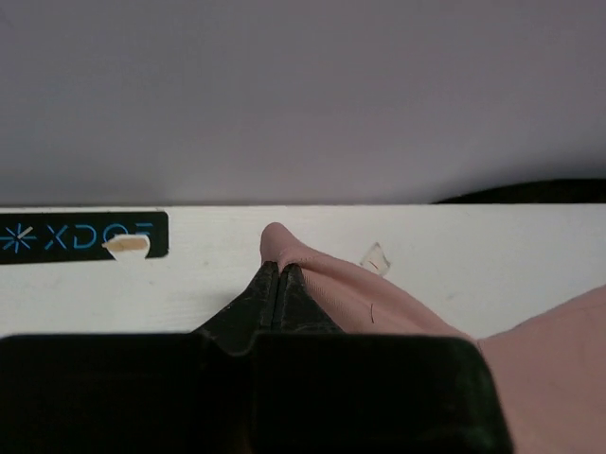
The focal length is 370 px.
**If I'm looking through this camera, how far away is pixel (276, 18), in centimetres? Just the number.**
15.6

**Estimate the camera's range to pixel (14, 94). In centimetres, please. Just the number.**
16.5

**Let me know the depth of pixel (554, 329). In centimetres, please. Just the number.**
31.0

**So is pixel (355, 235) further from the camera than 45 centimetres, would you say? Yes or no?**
No

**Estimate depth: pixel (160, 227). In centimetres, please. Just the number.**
26.1

